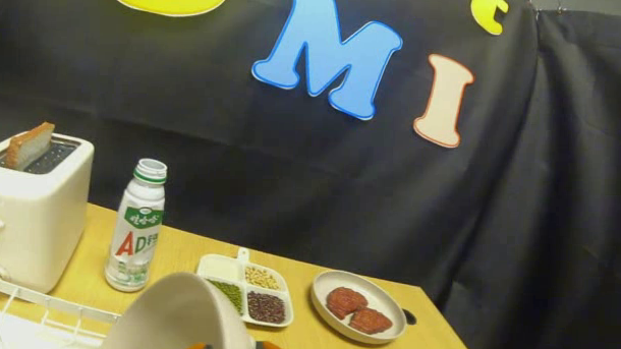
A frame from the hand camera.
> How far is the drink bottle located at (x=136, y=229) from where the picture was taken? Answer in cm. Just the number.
32.4
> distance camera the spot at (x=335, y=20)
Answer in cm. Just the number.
73.4
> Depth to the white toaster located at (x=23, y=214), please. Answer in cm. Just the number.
22.1
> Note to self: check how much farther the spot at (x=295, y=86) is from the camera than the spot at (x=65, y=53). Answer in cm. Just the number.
23.1
